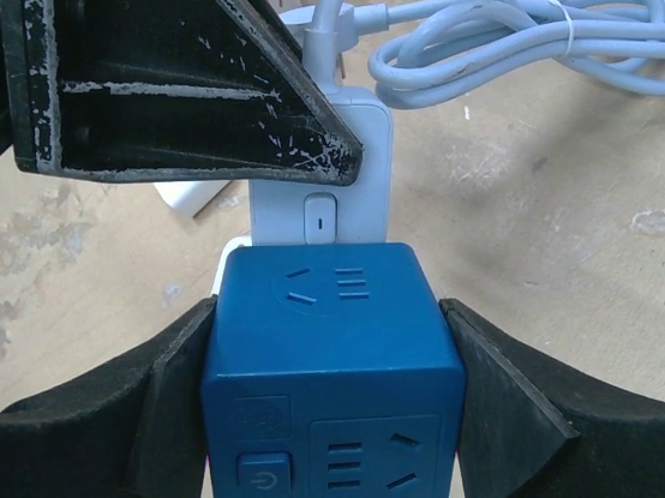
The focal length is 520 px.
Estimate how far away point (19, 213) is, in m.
0.428
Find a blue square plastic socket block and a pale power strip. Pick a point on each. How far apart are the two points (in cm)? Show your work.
Blue square plastic socket block: pixel (333, 387), depth: about 11.1 cm
Pale power strip: pixel (187, 197), depth: about 33.2 cm
Gap across the image: about 10.8 cm
Depth gap = 33.2 - 11.1 = 22.1 cm
Straight-line distance = sqrt(gap across the image^2 + depth gap^2) = sqrt(10.8^2 + 22.1^2) = 24.6 cm
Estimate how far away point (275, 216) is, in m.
0.159
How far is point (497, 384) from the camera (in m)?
0.096
